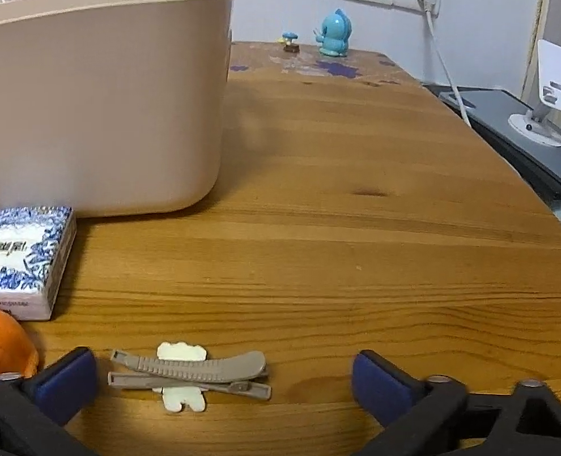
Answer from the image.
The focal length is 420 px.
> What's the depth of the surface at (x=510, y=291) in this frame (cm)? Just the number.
20.7
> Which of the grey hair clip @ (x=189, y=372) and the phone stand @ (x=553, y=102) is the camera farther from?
phone stand
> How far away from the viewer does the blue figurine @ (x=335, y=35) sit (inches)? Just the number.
22.7
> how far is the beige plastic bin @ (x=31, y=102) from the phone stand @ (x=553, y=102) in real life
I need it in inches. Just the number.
23.0
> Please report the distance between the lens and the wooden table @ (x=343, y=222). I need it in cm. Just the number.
24.2
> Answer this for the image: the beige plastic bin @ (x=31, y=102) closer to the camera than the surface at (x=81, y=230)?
yes
